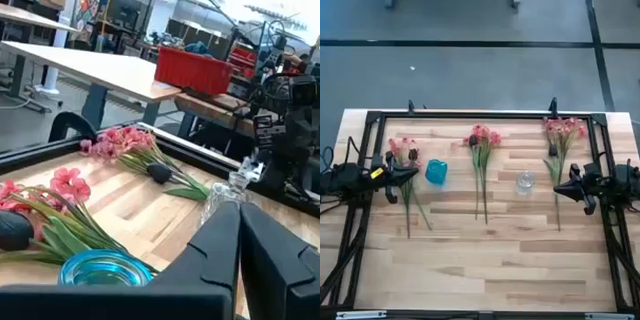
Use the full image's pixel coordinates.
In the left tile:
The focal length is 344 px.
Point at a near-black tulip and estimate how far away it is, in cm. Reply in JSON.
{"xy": [9, 229], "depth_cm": 34.0}
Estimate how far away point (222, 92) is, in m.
2.284
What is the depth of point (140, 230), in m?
0.471
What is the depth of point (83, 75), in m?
1.572
